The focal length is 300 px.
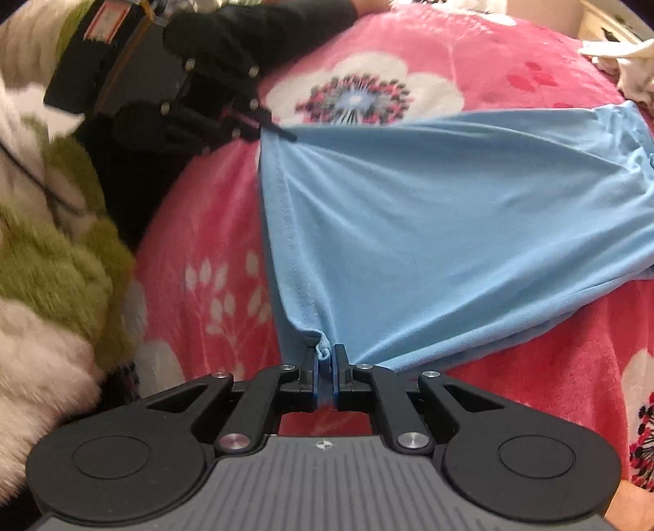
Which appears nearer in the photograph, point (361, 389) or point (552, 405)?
point (361, 389)

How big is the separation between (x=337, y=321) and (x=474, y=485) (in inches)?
5.83

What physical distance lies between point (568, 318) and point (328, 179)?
207mm

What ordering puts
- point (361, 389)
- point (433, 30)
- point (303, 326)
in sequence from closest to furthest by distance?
1. point (361, 389)
2. point (303, 326)
3. point (433, 30)

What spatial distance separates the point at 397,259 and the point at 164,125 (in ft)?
0.652

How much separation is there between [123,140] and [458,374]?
0.963ft

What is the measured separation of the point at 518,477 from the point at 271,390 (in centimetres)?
6.6

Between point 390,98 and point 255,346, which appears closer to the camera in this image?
point 255,346

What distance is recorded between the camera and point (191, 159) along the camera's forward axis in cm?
32.4

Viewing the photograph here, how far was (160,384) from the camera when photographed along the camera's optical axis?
0.215m

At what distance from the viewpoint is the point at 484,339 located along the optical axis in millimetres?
167

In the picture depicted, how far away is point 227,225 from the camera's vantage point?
25.8 cm

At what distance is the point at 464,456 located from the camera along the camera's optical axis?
5.1 cm

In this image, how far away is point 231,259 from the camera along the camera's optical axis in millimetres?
242

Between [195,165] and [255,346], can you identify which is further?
[195,165]

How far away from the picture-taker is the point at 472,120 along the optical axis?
247 mm

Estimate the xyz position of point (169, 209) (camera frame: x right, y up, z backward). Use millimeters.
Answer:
(-172, 79, -298)

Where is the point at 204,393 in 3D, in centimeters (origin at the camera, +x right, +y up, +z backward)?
(-3.4, -3.1, -7.6)

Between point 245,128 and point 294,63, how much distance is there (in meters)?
0.238

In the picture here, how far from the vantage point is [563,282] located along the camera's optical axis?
0.173 meters

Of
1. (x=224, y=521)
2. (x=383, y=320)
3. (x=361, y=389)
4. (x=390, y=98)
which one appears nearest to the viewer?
(x=224, y=521)

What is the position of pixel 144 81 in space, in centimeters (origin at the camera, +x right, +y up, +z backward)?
(-13.6, 15.0, -16.2)

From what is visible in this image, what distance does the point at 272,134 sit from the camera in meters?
0.227
